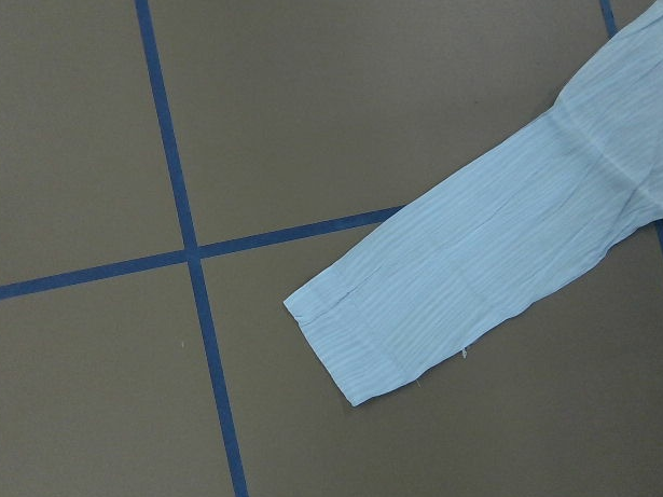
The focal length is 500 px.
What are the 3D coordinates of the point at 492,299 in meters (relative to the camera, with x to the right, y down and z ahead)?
(0.132, 0.042, 0.414)

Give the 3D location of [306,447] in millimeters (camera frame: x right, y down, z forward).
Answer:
(-19, 154, 386)

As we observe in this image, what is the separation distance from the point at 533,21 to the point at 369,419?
370 mm

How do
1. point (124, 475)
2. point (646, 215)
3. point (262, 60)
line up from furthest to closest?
point (646, 215), point (262, 60), point (124, 475)

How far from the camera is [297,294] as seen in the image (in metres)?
0.39

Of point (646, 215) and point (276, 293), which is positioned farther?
point (646, 215)

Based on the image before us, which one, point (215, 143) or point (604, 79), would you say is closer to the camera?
point (215, 143)

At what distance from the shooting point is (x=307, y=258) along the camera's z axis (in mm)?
399

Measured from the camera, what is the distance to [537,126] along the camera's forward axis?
433 millimetres

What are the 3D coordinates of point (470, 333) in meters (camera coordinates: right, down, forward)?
(0.113, 0.070, 0.409)

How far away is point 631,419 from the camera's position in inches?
16.63

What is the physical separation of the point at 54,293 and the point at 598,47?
50.0 cm

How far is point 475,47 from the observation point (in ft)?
1.42

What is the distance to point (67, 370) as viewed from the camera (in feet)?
1.21

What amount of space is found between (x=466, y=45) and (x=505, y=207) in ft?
0.47

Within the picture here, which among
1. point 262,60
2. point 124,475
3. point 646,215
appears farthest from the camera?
point 646,215

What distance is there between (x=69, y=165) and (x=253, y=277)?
163mm

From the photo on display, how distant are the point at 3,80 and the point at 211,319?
0.24 metres

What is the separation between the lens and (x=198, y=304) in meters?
0.39

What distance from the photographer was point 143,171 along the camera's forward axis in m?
0.39

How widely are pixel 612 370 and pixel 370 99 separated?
1.005 ft

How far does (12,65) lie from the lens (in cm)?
38.1

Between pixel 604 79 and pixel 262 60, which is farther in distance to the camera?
pixel 604 79
